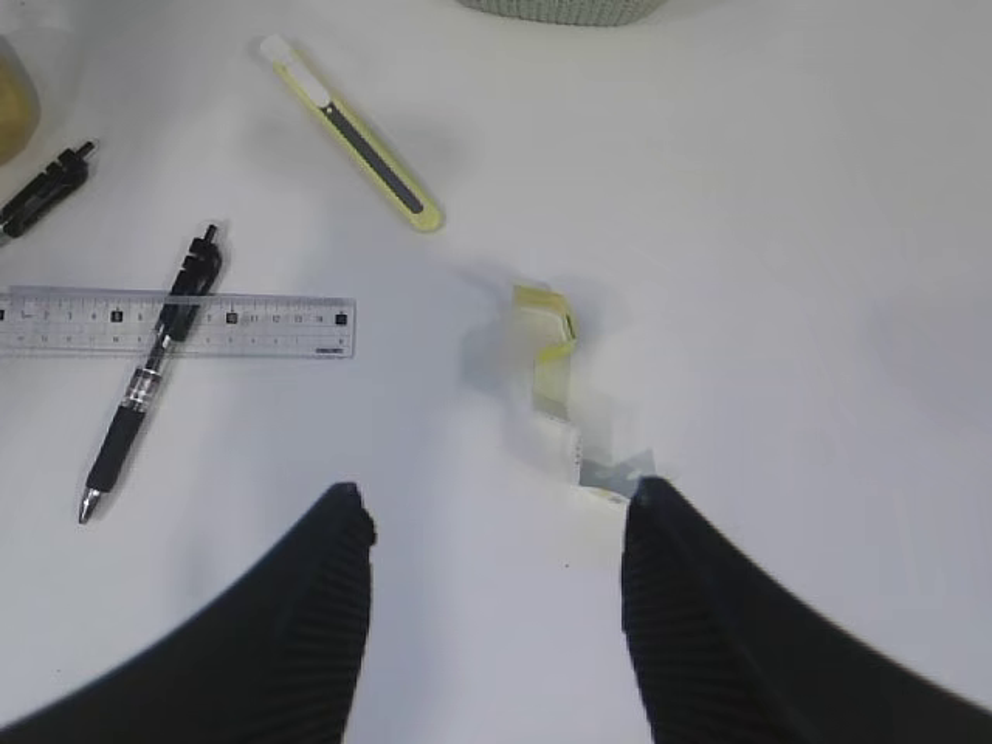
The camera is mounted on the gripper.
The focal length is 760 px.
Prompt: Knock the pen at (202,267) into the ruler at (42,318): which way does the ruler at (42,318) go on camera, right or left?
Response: left

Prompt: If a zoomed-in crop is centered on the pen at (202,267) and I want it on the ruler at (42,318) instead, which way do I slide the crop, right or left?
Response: left

